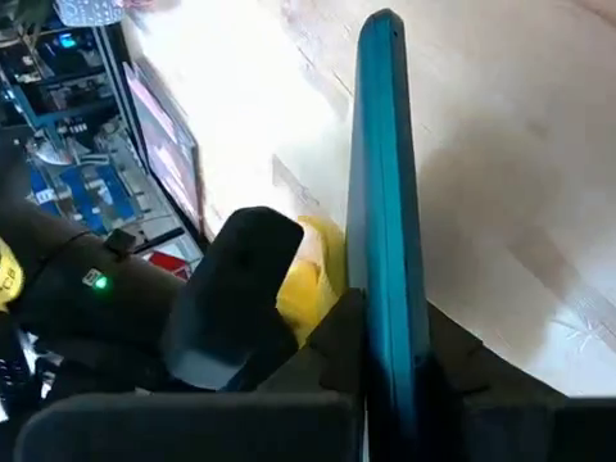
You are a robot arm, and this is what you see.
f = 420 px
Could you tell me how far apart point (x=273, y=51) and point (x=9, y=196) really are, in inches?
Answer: 6.2 in
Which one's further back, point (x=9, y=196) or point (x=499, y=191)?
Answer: point (x=9, y=196)
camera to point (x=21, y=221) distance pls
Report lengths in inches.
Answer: 7.7 in
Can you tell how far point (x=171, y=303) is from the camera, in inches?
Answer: 7.9 in
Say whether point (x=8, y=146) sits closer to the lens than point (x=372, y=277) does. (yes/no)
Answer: no
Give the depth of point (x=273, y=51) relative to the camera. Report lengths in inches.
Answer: 9.9 in
